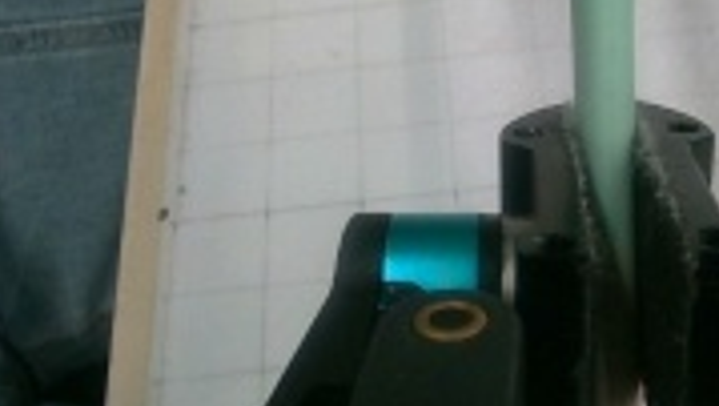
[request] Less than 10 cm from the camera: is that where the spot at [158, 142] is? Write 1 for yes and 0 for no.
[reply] 0
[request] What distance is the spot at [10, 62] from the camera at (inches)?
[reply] 13.6
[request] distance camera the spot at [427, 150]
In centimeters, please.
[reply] 22.3
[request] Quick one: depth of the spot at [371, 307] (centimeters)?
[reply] 8.0
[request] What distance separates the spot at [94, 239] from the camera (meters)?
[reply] 0.368
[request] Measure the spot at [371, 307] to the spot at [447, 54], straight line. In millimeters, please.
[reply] 162
